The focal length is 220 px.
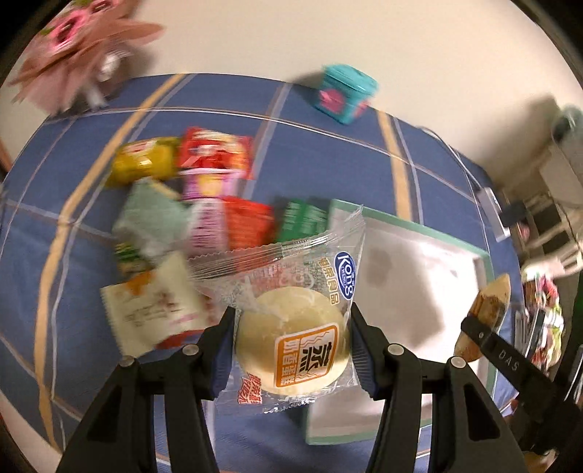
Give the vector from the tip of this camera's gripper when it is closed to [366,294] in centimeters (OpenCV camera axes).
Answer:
(8.0, 1.2, 9.3)

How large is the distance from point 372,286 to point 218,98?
37.1 cm

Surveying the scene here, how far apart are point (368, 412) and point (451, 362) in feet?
0.56

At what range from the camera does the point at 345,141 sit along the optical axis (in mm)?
312

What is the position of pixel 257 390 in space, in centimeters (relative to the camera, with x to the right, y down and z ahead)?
(-1.6, 6.9, 9.3)

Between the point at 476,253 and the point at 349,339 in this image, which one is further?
the point at 476,253

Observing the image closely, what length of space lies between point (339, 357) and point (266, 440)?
0.14 m

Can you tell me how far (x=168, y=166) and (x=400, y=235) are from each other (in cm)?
28.8

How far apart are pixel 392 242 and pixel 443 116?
38.9cm

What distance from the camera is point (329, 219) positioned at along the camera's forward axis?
0.703 ft

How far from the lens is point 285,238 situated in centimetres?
19.1

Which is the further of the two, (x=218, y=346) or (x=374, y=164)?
(x=374, y=164)

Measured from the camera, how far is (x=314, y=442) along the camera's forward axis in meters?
0.14

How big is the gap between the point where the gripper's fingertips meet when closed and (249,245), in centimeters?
8.3

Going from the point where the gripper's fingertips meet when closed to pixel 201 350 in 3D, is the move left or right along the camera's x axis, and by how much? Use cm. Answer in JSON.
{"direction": "left", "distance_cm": 3.4}

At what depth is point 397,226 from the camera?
249mm

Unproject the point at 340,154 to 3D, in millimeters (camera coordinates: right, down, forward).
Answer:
(71, -139, 297)

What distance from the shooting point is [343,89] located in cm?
27.5

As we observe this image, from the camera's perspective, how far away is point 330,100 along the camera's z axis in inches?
12.05

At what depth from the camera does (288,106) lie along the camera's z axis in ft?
1.06

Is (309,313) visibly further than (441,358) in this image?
No

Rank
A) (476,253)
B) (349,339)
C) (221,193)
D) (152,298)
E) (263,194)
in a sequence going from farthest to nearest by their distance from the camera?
1. (476,253)
2. (263,194)
3. (221,193)
4. (152,298)
5. (349,339)

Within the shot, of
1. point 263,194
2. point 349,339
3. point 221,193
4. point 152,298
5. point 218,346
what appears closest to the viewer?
point 218,346

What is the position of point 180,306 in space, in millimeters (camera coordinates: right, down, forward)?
(-78, 40, 142)

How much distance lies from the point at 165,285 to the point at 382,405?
23.7cm

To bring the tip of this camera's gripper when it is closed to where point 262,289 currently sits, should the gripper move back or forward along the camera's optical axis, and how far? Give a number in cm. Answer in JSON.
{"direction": "back", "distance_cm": 3.0}

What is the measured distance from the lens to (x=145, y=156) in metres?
0.19
